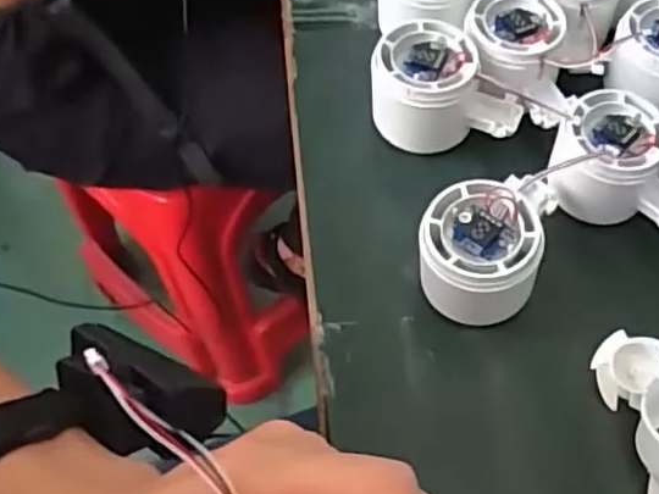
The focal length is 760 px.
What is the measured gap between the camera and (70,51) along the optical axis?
0.644 meters

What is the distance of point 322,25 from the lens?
1.624 feet

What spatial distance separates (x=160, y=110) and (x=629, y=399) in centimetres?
46.9

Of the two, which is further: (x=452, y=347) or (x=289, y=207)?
(x=289, y=207)

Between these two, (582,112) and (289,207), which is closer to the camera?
(582,112)

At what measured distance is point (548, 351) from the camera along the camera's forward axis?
37.3 cm

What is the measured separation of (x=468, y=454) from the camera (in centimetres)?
35.4

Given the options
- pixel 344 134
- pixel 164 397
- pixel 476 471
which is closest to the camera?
pixel 164 397

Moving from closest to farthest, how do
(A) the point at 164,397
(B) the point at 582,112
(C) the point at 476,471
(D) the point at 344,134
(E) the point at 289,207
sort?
1. (A) the point at 164,397
2. (C) the point at 476,471
3. (B) the point at 582,112
4. (D) the point at 344,134
5. (E) the point at 289,207

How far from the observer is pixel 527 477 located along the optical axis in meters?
0.345

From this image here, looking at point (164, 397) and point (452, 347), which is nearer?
point (164, 397)

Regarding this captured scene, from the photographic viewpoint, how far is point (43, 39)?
0.639 metres

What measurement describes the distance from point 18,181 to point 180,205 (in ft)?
1.835

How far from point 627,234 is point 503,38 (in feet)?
0.439

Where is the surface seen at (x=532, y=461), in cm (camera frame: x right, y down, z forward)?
(9.6, 10.3, 34.8)

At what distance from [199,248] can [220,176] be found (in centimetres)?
17.1

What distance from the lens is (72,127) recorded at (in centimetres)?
66.8

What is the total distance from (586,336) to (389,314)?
0.102 m

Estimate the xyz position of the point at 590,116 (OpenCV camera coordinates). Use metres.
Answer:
(0.138, -0.070, 0.390)

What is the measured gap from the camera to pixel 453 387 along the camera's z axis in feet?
1.222

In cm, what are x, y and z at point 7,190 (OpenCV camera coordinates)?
(-48.1, -8.3, 129.4)

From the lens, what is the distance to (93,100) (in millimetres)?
663

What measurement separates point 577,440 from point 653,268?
0.142 metres
